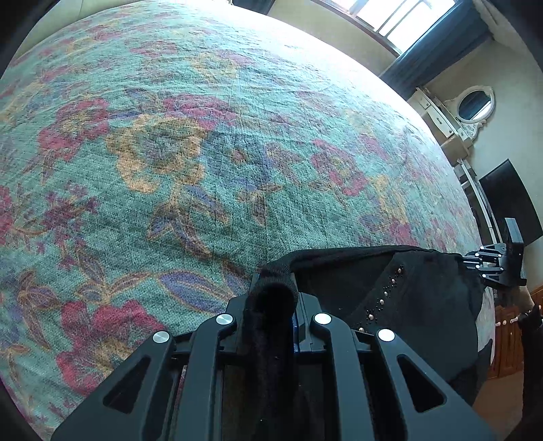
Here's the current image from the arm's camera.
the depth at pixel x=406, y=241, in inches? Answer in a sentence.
The estimated depth of pixel x=406, y=241 from the camera is 8.4 in.
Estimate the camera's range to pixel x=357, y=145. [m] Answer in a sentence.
Pixel x=357, y=145 sits 0.254 m from the camera.
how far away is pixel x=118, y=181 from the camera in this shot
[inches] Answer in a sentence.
The camera is separated from pixel x=118, y=181 by 3.9 in.
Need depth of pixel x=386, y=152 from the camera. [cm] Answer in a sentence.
The distance between the lens and pixel x=386, y=152 is 30.1 cm.
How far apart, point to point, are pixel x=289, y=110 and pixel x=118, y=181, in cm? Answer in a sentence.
distance from pixel x=289, y=110 to pixel x=118, y=181 is roughly 19.5 cm
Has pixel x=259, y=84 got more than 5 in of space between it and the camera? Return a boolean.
True
